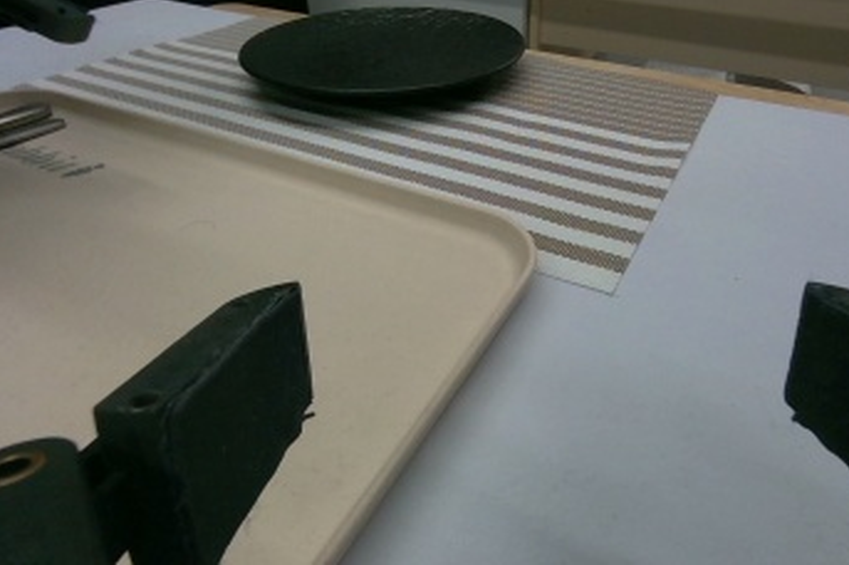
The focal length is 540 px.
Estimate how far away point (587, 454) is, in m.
0.162
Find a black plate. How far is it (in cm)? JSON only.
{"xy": [374, 50], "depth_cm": 42.3}
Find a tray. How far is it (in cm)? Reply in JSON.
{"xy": [144, 216], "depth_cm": 25.1}
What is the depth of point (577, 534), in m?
0.143
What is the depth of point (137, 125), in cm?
31.9
